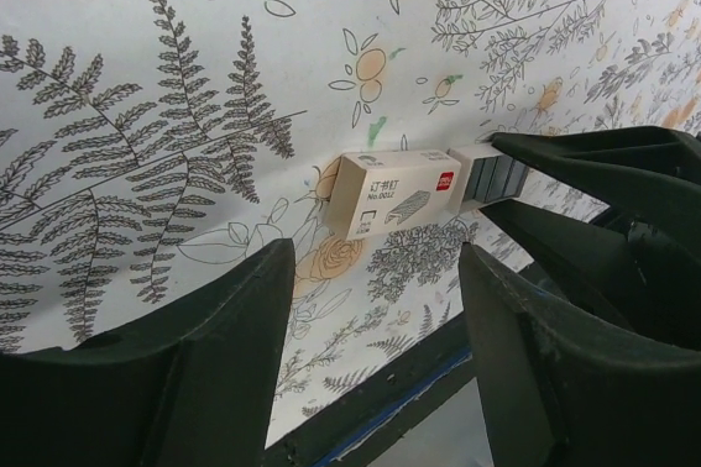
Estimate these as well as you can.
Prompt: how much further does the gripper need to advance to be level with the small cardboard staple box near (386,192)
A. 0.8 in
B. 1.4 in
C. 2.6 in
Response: B.

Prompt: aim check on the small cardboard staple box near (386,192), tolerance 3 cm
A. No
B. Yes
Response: B.

